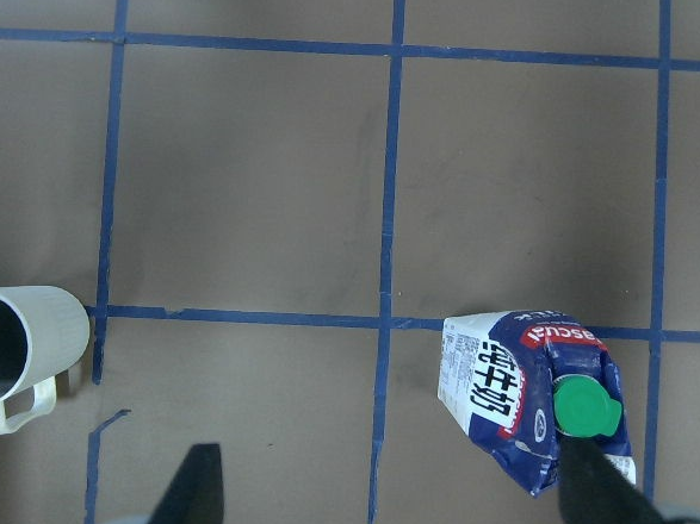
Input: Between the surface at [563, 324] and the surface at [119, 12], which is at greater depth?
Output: the surface at [119, 12]
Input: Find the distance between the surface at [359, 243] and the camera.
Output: 47.8 centimeters
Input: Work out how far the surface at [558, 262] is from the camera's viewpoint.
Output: 48.0 centimeters
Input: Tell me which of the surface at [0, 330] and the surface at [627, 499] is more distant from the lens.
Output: the surface at [0, 330]
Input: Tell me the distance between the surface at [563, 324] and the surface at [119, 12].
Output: 43.6 centimeters
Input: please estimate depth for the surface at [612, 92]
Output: 47.9 centimeters
